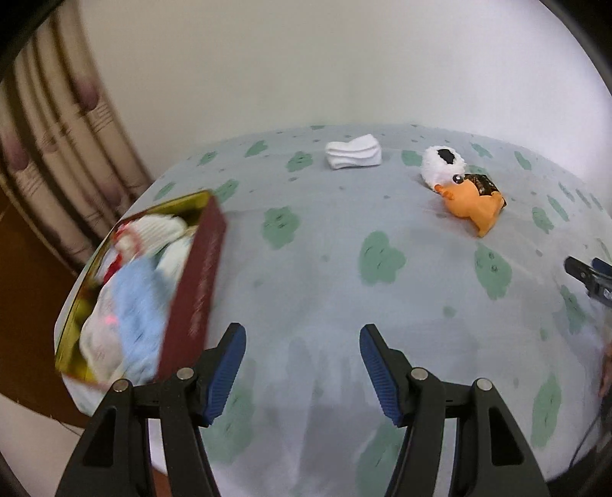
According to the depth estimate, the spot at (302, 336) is 7.0 inches from the camera.
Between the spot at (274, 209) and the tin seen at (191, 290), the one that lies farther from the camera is the spot at (274, 209).
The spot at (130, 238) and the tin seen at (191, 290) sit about 3.7 inches from each other.
